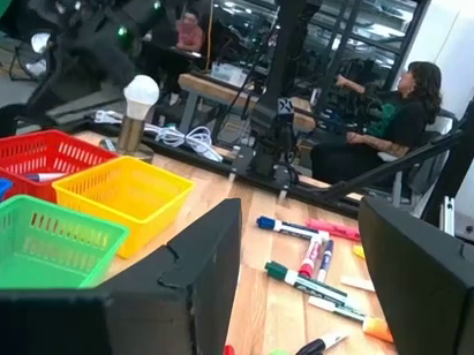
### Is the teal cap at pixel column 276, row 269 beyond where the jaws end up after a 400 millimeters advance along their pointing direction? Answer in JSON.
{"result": false}

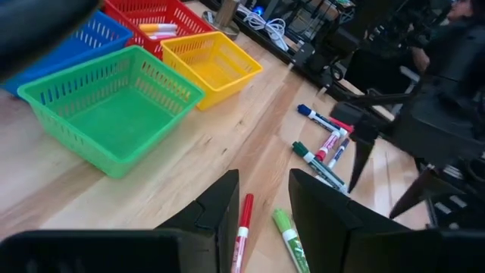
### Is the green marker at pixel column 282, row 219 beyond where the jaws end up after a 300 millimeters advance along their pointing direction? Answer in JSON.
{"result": false}

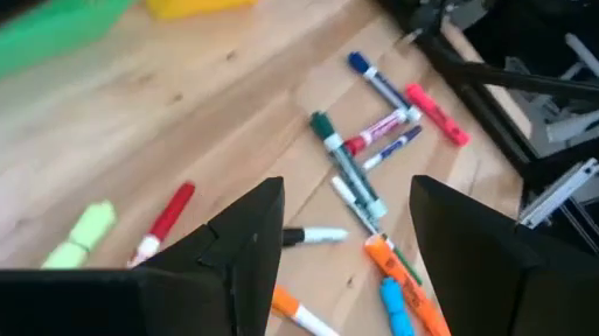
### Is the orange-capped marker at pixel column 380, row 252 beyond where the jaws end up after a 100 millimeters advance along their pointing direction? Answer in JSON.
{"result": true}

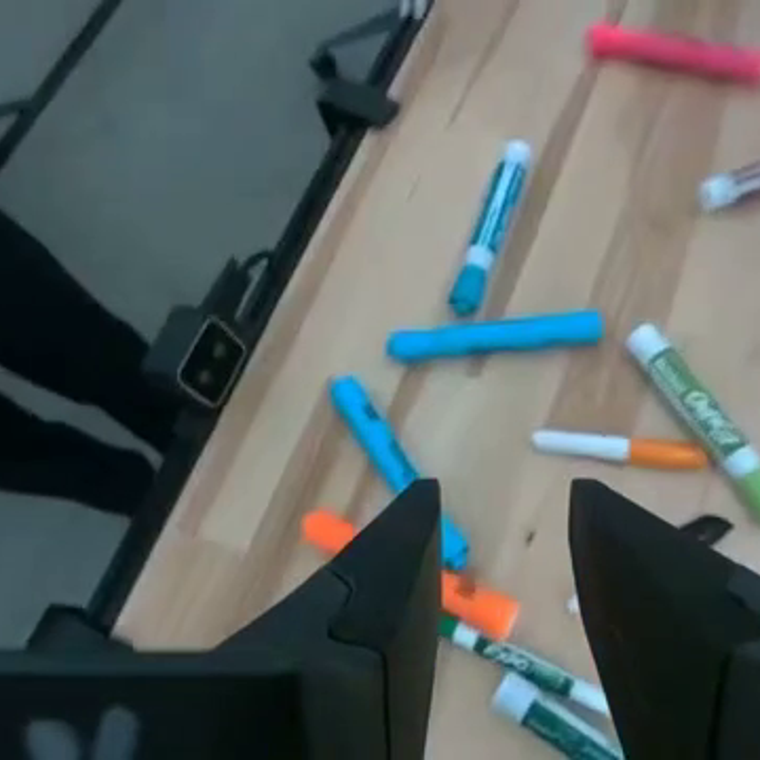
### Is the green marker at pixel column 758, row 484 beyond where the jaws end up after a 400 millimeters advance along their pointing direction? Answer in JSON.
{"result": false}

